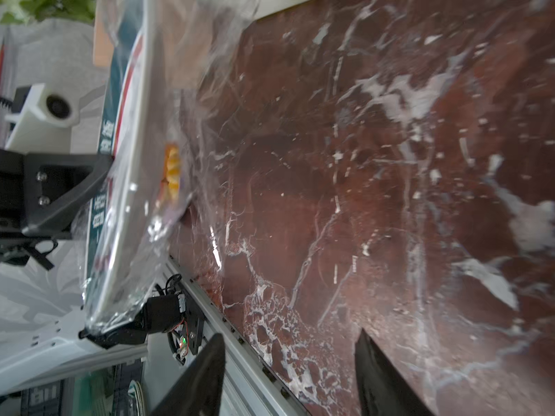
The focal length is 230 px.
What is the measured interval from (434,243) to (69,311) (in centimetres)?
85.2

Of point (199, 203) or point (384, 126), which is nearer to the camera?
point (384, 126)

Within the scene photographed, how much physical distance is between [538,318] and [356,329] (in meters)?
0.105

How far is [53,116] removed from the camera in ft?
0.802

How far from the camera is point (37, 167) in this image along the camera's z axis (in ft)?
0.694

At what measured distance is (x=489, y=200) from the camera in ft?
0.401

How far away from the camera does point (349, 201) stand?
195 millimetres

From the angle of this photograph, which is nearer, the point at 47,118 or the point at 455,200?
the point at 455,200

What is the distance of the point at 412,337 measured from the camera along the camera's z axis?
0.147 metres

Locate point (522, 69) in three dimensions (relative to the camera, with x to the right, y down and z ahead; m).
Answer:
(0.128, -0.067, 0.116)

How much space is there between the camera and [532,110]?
0.367 feet

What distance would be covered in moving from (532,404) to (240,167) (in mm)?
336

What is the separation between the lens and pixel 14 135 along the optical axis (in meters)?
0.223

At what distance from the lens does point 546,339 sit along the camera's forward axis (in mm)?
102

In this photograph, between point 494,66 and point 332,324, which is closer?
point 494,66

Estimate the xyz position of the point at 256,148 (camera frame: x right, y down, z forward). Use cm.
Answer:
(-2.8, -7.6, 32.2)

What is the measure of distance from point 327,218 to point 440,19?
0.502 feet
